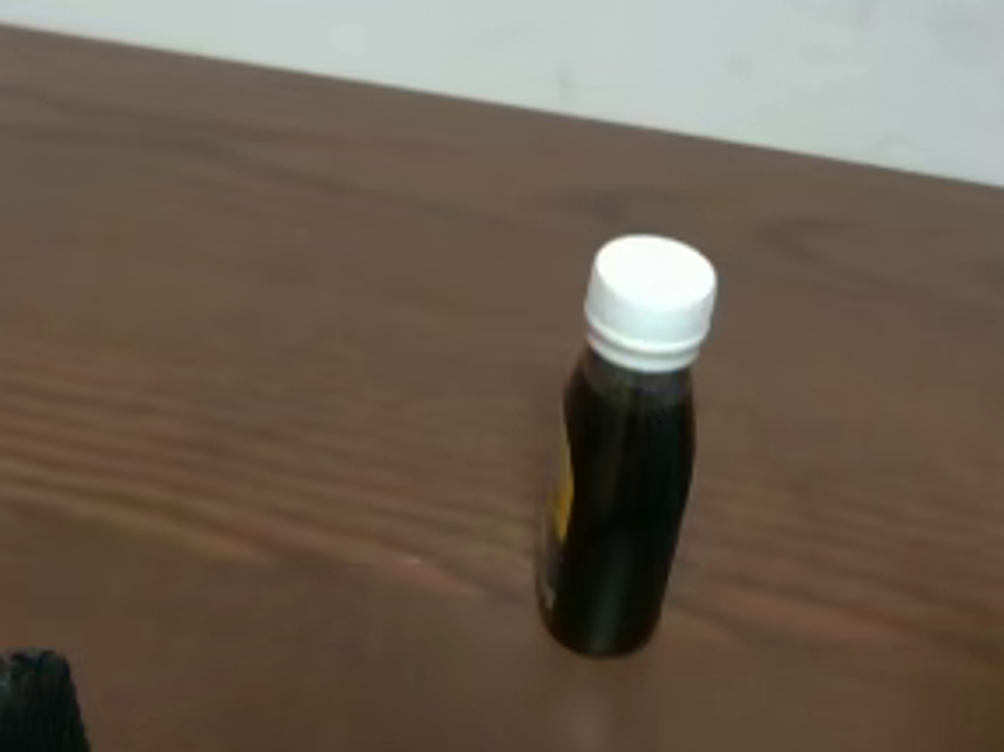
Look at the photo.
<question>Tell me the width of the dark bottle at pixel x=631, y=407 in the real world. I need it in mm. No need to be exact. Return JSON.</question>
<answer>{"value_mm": 31}</answer>
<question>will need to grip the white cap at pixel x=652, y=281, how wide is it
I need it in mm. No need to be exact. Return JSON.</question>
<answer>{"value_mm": 28}</answer>
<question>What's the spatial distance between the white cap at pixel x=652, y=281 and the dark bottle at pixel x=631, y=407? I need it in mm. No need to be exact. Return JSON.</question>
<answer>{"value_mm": 31}</answer>
